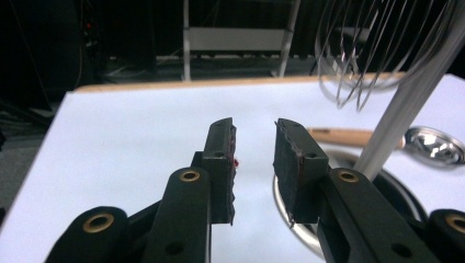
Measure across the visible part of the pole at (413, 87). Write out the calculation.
Physical span ~ 1.8 cm
Edges: (405, 82), (428, 97)
Span in pixels = sqrt((428 - 405)**2 + (97 - 82)**2) = 27 px
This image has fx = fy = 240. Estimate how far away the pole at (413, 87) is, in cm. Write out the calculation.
Depth = focal length * physical span / span in pixels = 240 * 1.8 / 27 = 16.0 cm
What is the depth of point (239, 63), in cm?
215.8
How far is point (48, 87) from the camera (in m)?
1.275
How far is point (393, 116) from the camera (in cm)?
17.1
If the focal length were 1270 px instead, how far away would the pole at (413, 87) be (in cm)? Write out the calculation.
Depth = focal length * physical span / span in pixels = 1270 * 1.8 / 27 = 84.7 cm
